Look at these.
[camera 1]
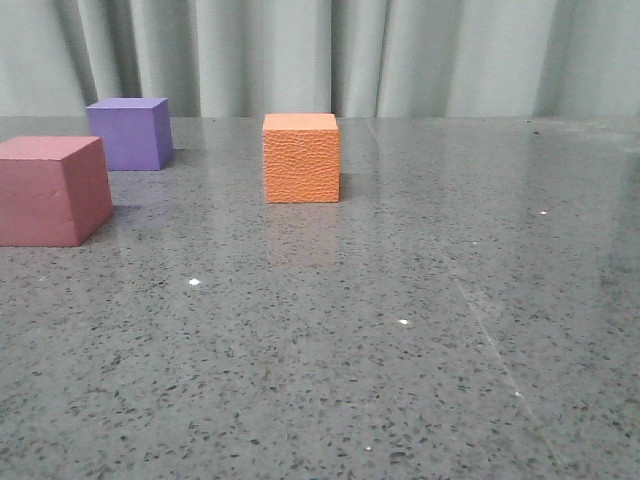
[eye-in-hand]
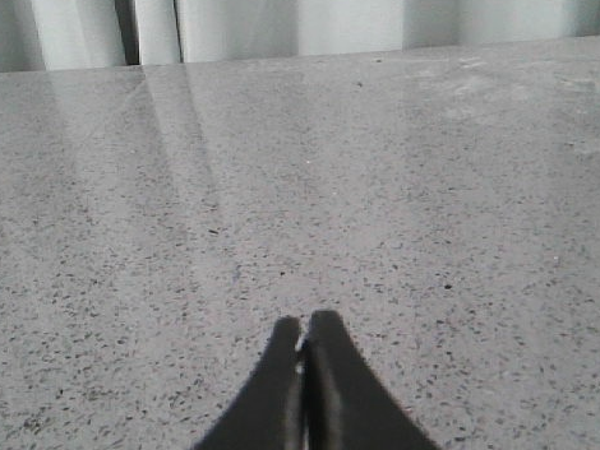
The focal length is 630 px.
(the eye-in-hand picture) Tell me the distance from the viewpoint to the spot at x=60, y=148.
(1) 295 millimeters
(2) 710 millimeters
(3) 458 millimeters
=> 3
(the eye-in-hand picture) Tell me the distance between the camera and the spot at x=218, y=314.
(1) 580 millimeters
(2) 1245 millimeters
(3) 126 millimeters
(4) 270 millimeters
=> 4
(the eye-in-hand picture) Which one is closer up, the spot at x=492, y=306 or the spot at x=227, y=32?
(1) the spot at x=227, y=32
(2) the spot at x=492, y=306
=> 2
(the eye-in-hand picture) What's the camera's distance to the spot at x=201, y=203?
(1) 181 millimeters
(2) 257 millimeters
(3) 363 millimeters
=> 3
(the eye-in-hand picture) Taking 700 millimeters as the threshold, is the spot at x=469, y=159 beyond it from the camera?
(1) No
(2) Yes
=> 1
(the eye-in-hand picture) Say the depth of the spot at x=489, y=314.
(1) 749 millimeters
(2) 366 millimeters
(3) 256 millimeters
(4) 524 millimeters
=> 3
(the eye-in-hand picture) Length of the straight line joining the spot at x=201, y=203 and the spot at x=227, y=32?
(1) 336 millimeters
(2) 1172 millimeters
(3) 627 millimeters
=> 1
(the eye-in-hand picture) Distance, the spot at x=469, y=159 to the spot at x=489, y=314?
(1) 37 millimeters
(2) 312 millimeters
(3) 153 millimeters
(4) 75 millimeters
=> 3
